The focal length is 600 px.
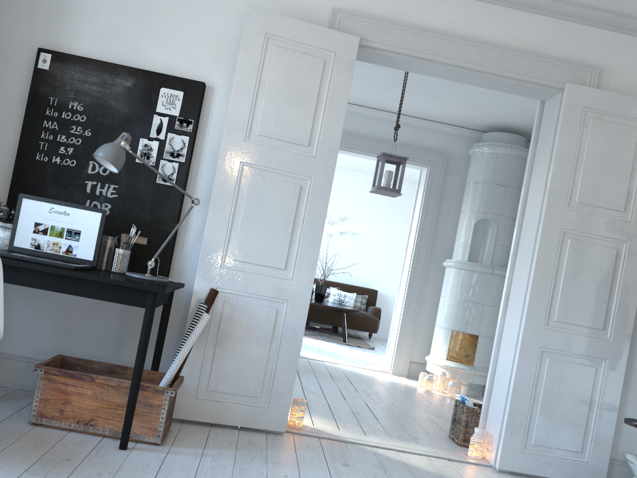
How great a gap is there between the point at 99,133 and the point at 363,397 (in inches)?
117

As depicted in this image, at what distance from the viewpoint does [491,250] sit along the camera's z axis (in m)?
6.23

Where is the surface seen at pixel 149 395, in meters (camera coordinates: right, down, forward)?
(-0.81, 0.75, 2.86)

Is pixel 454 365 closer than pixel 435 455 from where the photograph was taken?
No

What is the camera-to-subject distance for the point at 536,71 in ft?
12.1

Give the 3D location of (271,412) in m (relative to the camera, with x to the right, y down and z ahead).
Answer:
(-0.27, 0.99, 3.41)

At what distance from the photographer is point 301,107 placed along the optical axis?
347 centimetres

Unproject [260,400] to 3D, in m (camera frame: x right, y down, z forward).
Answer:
(-0.33, 0.92, 3.41)

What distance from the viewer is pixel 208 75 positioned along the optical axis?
354cm

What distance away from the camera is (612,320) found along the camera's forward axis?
11.9 feet

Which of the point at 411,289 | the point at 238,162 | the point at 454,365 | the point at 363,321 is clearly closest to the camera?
the point at 238,162

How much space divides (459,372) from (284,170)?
3538 mm

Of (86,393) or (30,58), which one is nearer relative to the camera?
(86,393)

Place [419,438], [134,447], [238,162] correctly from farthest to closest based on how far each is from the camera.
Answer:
[419,438], [238,162], [134,447]

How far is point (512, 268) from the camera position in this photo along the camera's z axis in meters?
3.95

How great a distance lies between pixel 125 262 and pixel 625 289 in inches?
114

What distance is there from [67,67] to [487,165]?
14.1ft

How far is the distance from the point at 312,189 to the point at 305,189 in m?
0.04

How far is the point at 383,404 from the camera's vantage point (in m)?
4.90

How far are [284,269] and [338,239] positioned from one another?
23.7 ft

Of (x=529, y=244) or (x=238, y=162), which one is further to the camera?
(x=529, y=244)

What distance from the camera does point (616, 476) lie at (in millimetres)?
3660

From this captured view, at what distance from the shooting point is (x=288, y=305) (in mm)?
3442
